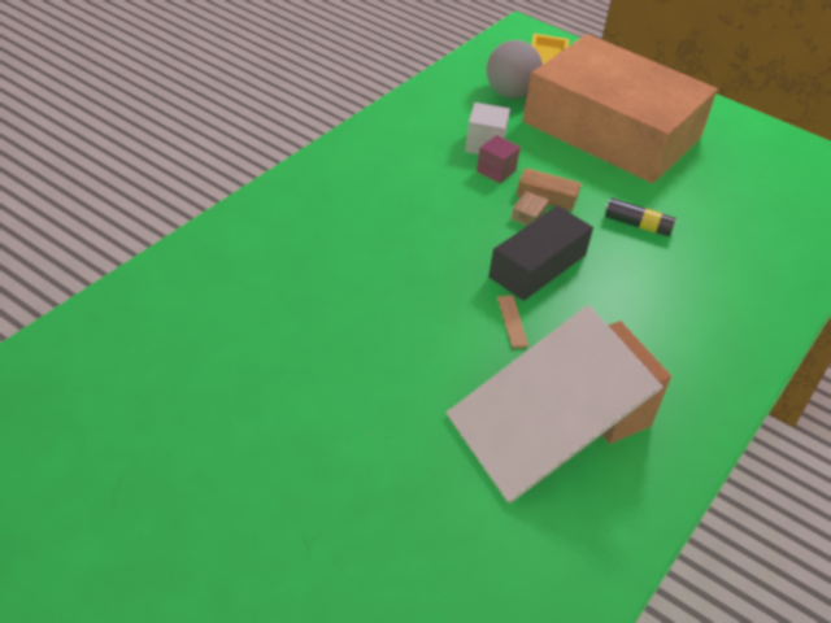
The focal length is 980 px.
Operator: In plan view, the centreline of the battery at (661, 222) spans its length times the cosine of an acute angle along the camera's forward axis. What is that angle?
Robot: around 72 deg
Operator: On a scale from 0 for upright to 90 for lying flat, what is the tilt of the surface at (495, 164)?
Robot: around 1 deg
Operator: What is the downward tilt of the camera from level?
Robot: around 44 deg
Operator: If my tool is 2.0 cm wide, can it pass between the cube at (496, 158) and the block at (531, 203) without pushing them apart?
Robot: yes
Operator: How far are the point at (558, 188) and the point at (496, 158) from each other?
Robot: around 7.3 cm
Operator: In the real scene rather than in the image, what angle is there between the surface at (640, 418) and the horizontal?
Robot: around 90 deg
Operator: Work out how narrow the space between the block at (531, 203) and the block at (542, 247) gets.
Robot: around 1.8 cm
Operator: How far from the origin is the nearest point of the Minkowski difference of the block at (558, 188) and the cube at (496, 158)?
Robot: around 1.6 cm
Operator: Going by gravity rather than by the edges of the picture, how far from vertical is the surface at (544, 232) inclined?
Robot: around 90 deg
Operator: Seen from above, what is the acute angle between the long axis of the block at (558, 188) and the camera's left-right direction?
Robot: around 19 deg
